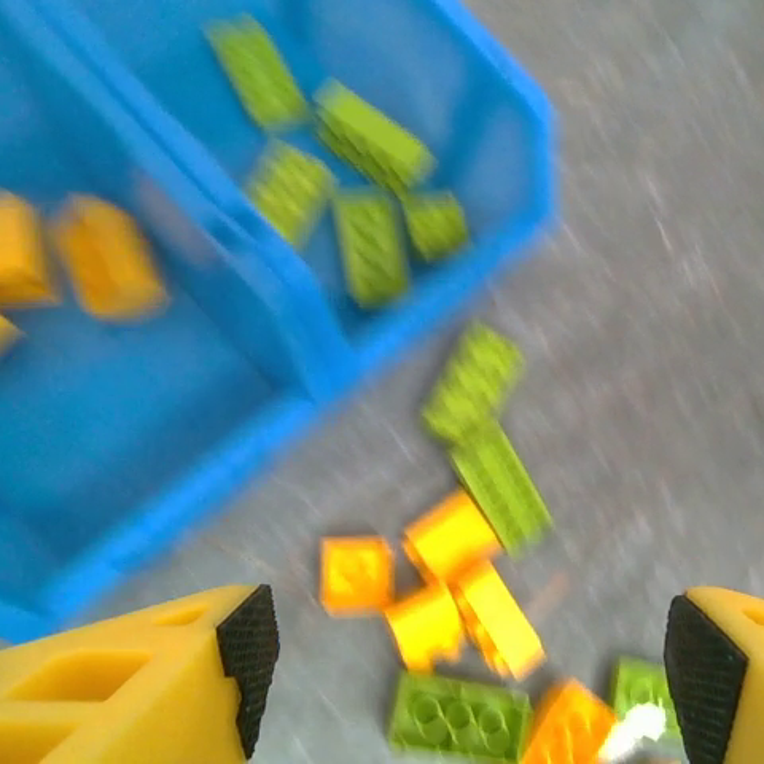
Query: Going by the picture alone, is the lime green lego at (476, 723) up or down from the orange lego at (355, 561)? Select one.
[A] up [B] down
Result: [B] down
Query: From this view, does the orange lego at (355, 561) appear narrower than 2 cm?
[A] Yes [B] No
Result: [B] No
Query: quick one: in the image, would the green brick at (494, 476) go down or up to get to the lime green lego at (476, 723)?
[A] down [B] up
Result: [A] down
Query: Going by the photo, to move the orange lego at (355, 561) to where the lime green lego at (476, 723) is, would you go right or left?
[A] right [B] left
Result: [A] right
